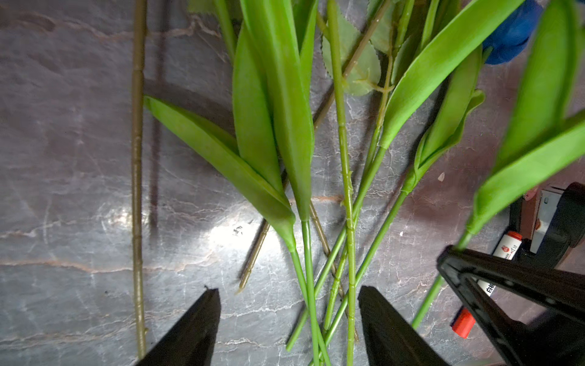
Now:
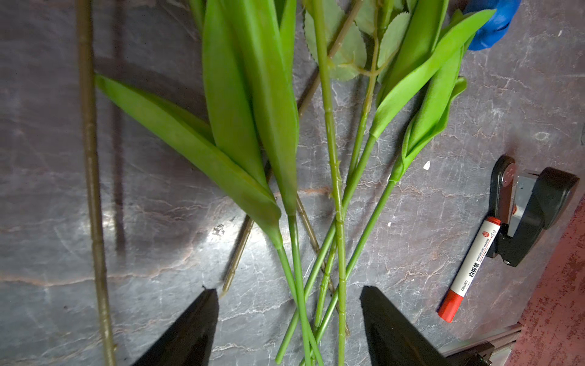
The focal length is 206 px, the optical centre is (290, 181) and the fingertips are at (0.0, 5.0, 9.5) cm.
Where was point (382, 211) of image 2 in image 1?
[393, 220]
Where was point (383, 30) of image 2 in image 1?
[397, 48]
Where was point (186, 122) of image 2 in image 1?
[215, 135]
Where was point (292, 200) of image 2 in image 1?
[306, 206]
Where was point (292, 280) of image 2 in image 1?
[303, 283]
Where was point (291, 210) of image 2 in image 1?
[304, 216]
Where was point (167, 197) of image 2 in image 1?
[194, 199]
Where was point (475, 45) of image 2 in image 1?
[493, 59]
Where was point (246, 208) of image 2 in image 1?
[263, 211]
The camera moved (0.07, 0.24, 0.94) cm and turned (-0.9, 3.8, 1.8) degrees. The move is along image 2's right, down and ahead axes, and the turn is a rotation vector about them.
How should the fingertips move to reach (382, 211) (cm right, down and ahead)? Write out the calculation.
In image 1: (393, 220)
Lens distortion: small
Corrected for the turn = (393, 220) rotated by (0.9, -3.8, -1.8) degrees = (377, 213)
Disparity in x = 377 - 382 = -5 px, too small to triangulate
Depth ≈ 18.4 cm
Right of the camera ≈ 8.2 cm
Down from the camera ≈ 2.5 cm
From the fingertips = (right, down, depth) - fingertips = (8.2, 2.5, 18.4) - (0.0, 5.0, 9.5) = (8.2, -2.5, 8.9) cm
Between the fingers? no
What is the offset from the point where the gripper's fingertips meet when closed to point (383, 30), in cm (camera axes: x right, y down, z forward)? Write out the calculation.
In image 1: (397, 48)
Lens distortion: small
Corrected for the turn = (397, 48) rotated by (0.9, -3.8, -1.8) degrees = (377, 45)
Disparity in y = 45 - 30 = 15 px
Pixels from centre = 45 - 181 = -136 px
Depth = (focal length · move down - pixels from centre · move ahead) / disparity = (206 · 0.24 - (-136) · 0.94) / 15 = (49.44 - (-127.84)) / 15 = 177.28 / 15 = 11.8 cm
Right of the camera ≈ 5.3 cm
Down from the camera ≈ -8.2 cm
From the fingertips = (right, down, depth) - fingertips = (5.3, -8.2, 11.8) - (0.0, 5.0, 9.5) = (5.3, -13.2, 2.3) cm
Between the fingers? no
